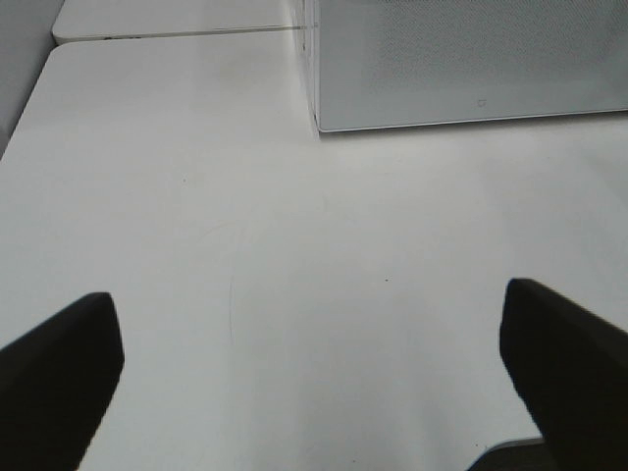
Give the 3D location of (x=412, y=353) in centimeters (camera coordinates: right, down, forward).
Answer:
(7.7, 10.7, 37.3)

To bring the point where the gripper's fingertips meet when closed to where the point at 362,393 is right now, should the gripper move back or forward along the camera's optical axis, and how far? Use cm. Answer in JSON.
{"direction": "forward", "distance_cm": 23.2}

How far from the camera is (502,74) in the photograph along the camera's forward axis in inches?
19.41

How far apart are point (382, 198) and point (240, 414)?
0.781 ft

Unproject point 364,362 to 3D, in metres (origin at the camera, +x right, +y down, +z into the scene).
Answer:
(0.040, 0.113, 0.369)

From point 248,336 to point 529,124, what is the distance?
15.39 inches

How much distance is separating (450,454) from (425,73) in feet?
1.11

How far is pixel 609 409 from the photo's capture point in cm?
8.3

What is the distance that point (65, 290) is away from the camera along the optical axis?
0.41 m

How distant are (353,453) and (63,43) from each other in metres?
0.66

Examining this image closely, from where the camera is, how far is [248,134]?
1.789 feet

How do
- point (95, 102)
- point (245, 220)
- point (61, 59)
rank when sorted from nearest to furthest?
point (245, 220)
point (95, 102)
point (61, 59)

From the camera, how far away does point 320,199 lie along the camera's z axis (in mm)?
478

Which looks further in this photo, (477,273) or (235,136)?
(235,136)

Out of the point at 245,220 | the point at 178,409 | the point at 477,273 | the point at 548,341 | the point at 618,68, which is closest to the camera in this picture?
the point at 548,341

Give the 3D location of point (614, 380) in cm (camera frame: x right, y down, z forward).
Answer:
(5.1, 2.8, 8.2)

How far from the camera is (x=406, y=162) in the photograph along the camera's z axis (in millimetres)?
511

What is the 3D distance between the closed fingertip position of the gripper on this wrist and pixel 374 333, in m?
0.28

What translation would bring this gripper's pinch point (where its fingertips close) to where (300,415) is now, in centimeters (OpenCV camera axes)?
(-0.8, 11.1, 22.3)

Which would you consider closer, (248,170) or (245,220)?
(245,220)

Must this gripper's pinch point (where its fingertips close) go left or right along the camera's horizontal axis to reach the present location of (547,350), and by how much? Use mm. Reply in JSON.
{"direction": "right", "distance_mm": 49}

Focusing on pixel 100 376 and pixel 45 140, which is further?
pixel 45 140

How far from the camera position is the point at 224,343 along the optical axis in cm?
38.0

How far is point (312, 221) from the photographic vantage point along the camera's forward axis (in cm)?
46.1

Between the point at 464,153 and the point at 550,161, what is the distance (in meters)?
0.09

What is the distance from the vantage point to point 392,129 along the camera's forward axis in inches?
21.53

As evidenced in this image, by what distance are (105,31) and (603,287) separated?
685 mm
